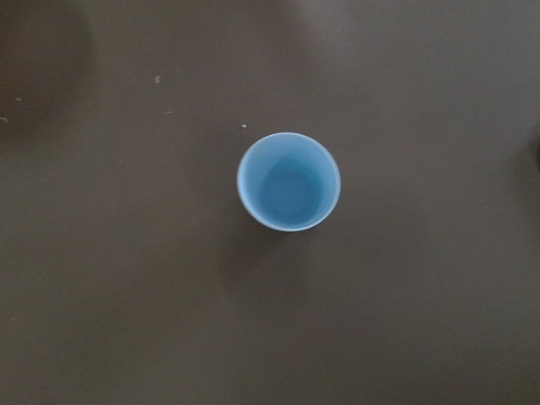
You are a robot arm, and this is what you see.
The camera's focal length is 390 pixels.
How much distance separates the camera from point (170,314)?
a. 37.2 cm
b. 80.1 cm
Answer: a.
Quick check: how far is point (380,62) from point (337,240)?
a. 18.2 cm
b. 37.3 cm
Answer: a.
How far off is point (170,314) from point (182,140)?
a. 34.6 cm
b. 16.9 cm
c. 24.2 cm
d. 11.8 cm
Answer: b.
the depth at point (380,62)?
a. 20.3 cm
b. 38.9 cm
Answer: b.
